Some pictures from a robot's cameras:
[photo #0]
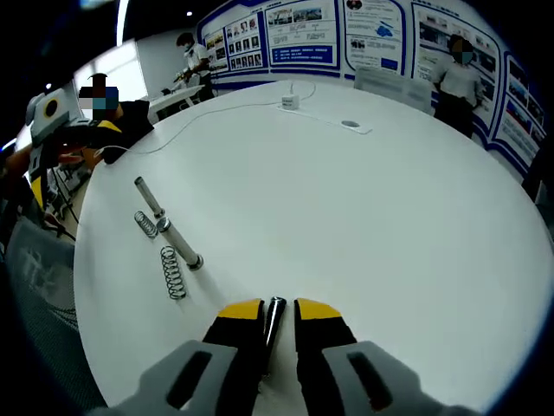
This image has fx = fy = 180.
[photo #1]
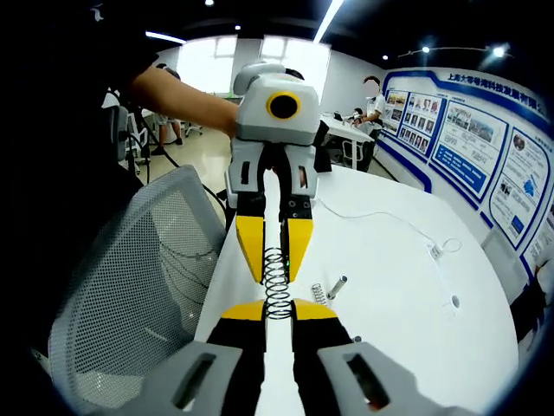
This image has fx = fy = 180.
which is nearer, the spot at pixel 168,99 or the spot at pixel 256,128 The spot at pixel 256,128
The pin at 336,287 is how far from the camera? ~26.6 centimetres
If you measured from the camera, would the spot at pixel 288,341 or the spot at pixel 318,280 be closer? The spot at pixel 288,341
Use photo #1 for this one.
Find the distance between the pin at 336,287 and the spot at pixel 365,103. ~491.9 centimetres
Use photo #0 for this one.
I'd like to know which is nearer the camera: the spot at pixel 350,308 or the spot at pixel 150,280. The spot at pixel 350,308
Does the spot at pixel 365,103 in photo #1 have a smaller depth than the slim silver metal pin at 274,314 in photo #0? No
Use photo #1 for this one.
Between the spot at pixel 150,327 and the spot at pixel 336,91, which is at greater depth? The spot at pixel 336,91
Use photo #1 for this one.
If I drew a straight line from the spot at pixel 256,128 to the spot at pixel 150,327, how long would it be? ~29.6 centimetres
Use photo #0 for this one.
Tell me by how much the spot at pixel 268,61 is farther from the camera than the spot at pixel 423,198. ~192.4 centimetres
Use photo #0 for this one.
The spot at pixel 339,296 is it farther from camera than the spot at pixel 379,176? No
